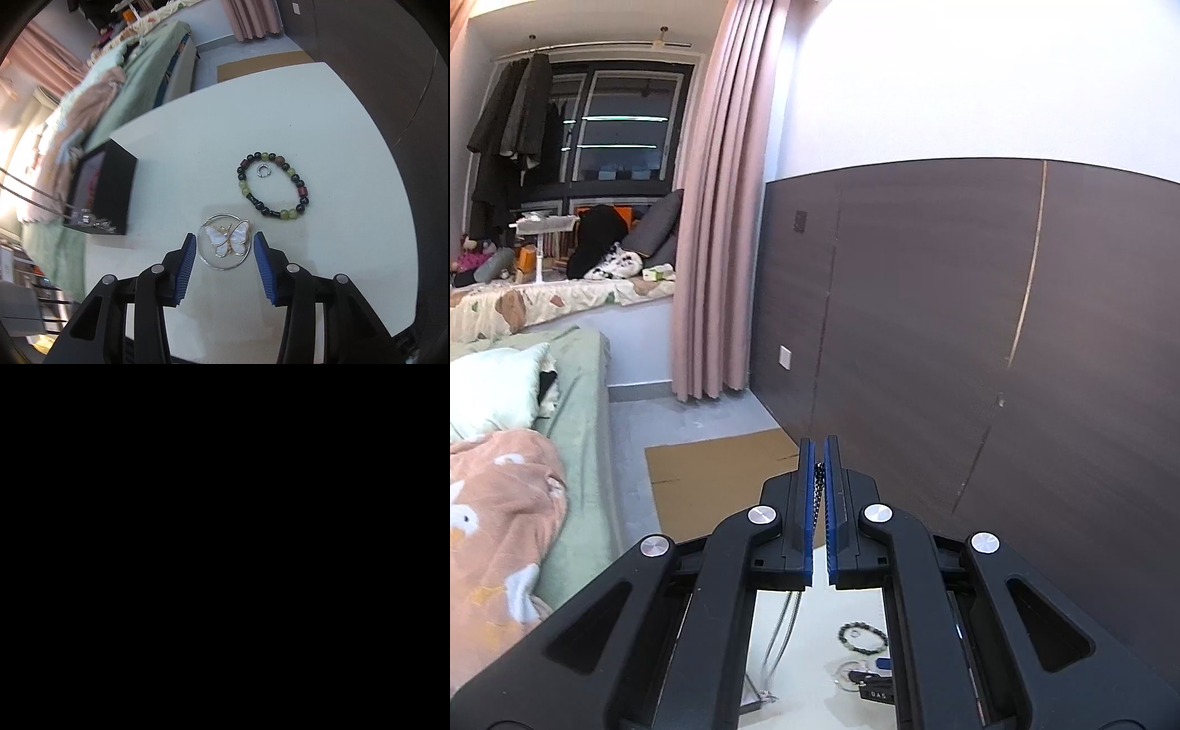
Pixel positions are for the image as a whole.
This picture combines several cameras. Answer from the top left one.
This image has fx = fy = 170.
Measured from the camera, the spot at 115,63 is fifty centimetres away.
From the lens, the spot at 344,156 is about fourteen centimetres away.
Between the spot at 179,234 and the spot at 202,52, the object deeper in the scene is the spot at 202,52.
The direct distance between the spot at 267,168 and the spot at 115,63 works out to eighty-five centimetres.
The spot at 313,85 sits eighteen centimetres from the camera.
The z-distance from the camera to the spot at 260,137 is eighteen centimetres.
